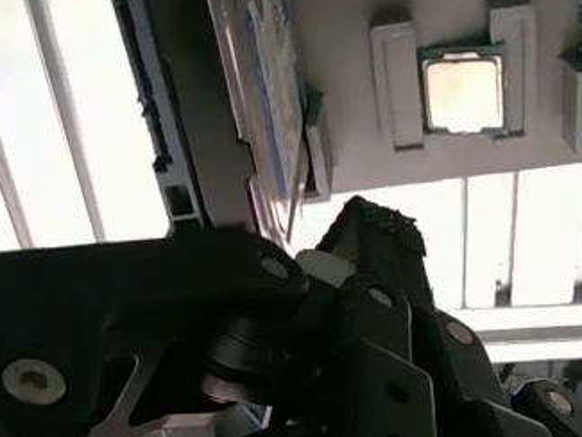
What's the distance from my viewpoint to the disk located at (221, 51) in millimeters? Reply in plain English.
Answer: Approximately 160 millimetres.
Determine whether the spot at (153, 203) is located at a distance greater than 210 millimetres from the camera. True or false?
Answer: True.
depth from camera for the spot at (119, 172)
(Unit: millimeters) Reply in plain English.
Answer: Roughly 347 millimetres from the viewpoint.
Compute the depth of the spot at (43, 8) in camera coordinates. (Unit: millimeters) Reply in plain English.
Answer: Estimated at 316 millimetres.
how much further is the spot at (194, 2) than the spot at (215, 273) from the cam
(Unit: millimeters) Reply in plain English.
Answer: Something like 52 millimetres.
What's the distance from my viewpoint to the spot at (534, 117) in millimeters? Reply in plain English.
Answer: 303 millimetres.
